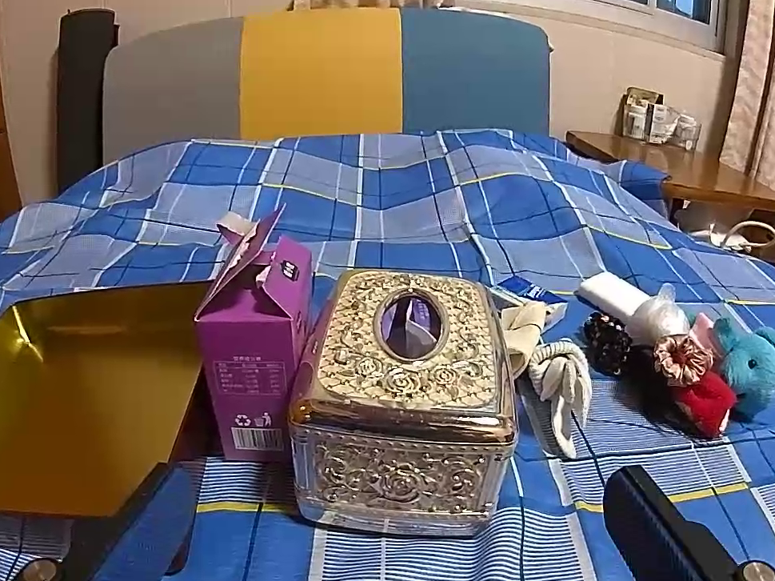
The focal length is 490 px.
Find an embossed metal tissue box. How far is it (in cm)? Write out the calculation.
Pixel: (403, 410)
Edge pixels: (292, 392), (515, 415)
Size in pixels = √((515 - 292)² + (415 - 392)²) = 224 px
Physical size ≈ 11.5 cm
Depth = focal length · physical size / size in pixels = 490 · 11.5 / 224 = 25.2 cm
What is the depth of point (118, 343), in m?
0.45
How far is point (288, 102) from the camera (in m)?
1.03
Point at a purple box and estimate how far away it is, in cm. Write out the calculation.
Pixel: (252, 316)
Edge pixels: (197, 328), (306, 337)
Size in pixels = √((306 - 197)² + (337 - 328)²) = 109 px
Physical size ≈ 6.5 cm
Depth = focal length · physical size / size in pixels = 490 · 6.5 / 109 = 29.2 cm
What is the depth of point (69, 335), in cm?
45.5
